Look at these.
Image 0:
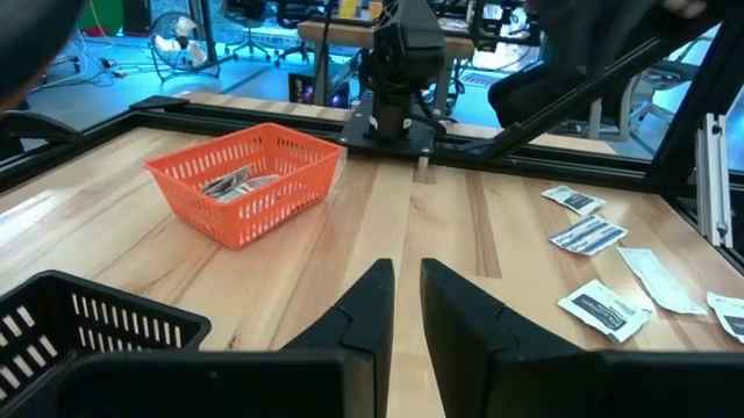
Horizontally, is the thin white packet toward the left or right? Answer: Right.
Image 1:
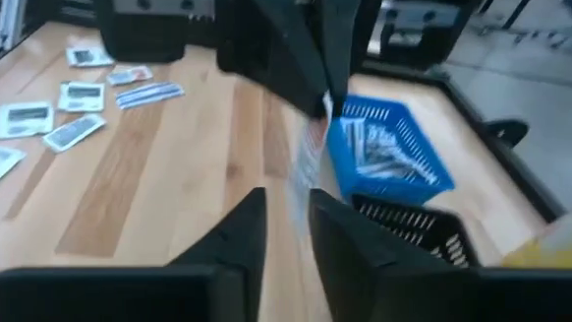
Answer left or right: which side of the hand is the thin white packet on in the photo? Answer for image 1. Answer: Left.
